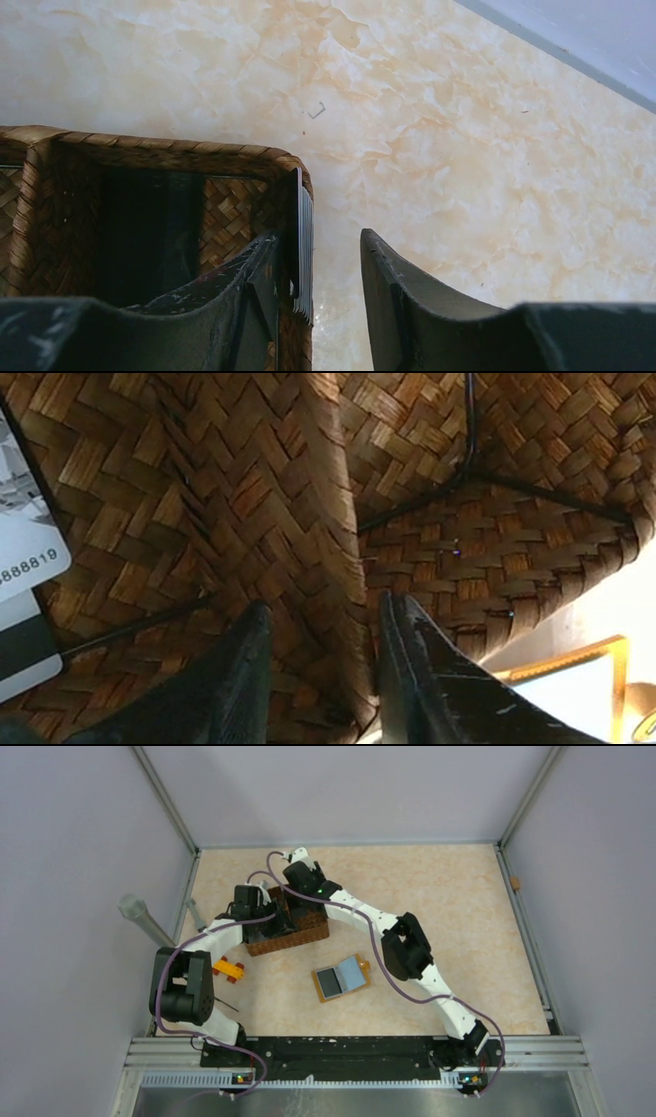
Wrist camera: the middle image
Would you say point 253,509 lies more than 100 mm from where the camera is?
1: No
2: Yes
2: Yes
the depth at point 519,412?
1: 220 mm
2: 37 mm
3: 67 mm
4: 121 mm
1: 220 mm
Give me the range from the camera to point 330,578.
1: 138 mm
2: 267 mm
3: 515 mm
1: 138 mm
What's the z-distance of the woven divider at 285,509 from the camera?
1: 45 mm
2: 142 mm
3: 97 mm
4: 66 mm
2: 142 mm
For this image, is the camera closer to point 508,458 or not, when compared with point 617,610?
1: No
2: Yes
2: Yes
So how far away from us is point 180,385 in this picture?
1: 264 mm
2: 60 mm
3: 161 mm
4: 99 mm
3: 161 mm
